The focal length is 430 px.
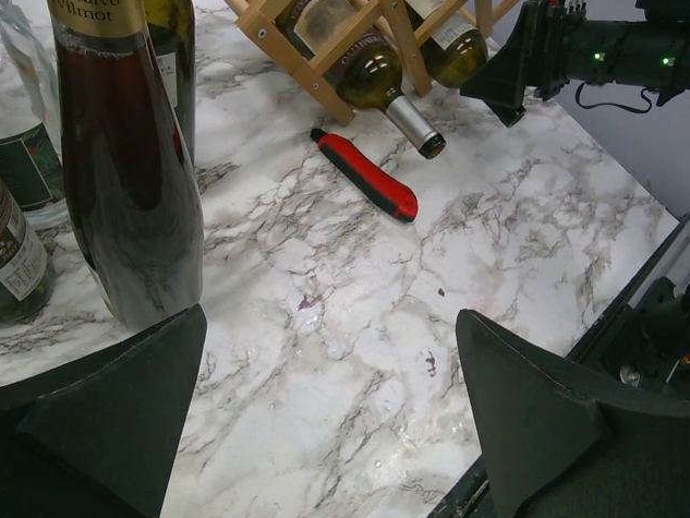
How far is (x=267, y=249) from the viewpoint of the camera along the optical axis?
1.394ft

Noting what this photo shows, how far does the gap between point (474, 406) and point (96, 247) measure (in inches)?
8.53

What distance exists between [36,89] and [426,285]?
1.219ft

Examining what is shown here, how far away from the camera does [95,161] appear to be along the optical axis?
0.192 m

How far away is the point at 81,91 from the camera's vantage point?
167mm

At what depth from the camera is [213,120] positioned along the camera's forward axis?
0.481 metres

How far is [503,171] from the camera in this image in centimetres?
58.9

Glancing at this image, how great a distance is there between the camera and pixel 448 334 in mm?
440

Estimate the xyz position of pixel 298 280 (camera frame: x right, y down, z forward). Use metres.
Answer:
(-0.046, 0.021, 0.418)

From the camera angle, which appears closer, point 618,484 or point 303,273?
point 618,484

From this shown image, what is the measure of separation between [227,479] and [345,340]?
0.496 ft

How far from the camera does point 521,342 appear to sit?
10.9 centimetres

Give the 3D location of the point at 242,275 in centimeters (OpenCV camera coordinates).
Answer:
(-9.7, 1.6, 40.4)

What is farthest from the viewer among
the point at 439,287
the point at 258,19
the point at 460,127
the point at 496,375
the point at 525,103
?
the point at 525,103

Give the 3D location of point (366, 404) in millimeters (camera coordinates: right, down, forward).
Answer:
(19, 130, 380)

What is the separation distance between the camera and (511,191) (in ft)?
1.886

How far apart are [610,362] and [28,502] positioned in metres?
0.544

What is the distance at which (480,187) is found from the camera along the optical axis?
56.1 cm

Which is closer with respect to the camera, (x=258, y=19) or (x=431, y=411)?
(x=258, y=19)

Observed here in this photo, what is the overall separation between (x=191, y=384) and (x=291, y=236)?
1.016 ft

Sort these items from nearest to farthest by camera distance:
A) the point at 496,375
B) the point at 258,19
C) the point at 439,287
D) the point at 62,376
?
the point at 62,376, the point at 496,375, the point at 258,19, the point at 439,287

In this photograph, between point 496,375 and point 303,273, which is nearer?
point 496,375

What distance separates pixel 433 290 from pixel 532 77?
251 mm
